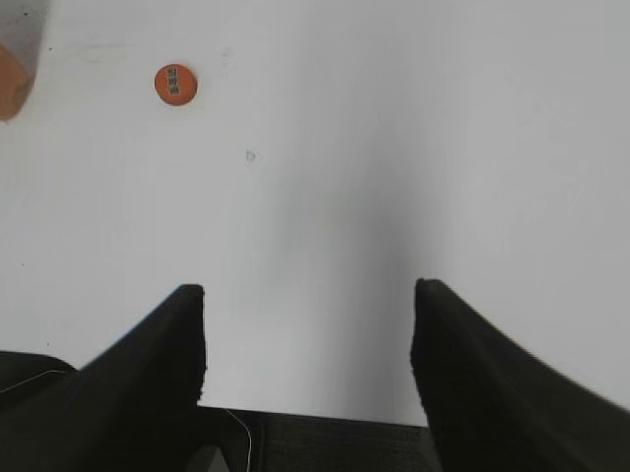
What's the z-distance of the surface at (120,402) from the camera? Answer: 7.1 cm
What's the z-distance of the surface at (570,185) from the camera? Answer: 36.2 cm
What's the z-distance of the surface at (441,430) from the camera? Answer: 10.1 cm
What's the z-distance of the surface at (551,244) from the camera? Answer: 35.6 cm
